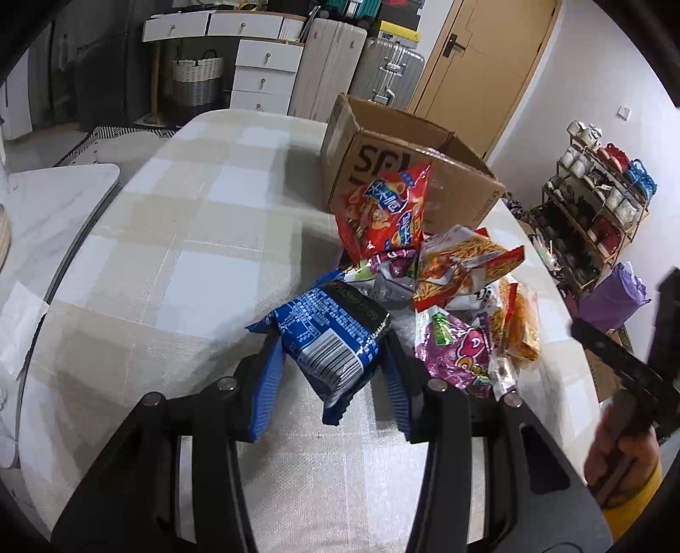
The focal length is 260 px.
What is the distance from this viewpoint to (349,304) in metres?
0.125

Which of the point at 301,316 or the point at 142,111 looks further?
the point at 142,111

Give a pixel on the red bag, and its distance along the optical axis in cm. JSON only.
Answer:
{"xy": [386, 212], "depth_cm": 20.3}

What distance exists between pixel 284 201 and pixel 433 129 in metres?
0.289

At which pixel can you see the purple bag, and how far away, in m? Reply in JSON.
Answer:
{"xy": [459, 353], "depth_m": 0.177}

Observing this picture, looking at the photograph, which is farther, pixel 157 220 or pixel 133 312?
pixel 157 220

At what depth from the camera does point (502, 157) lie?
2.445m

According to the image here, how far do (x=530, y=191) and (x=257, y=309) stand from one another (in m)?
2.896

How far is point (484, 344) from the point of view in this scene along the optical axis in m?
0.184

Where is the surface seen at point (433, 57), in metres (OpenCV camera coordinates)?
(0.901, -1.913, 1.638)

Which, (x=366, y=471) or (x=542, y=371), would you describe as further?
(x=542, y=371)

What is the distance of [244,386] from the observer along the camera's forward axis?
0.249ft

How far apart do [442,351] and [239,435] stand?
0.158 m

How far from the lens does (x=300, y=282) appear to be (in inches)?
9.45

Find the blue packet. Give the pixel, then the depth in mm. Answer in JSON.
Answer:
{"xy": [331, 336], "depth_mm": 110}

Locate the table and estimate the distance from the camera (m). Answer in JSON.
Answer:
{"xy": [178, 238], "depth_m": 0.234}

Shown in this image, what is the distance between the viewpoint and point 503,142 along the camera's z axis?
237.3 centimetres

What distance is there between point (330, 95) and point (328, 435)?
6.181 ft

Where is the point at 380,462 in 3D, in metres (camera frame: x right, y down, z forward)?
(0.033, 0.137, 0.147)

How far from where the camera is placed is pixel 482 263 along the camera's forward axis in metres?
0.173

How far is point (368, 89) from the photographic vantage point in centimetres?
146.6
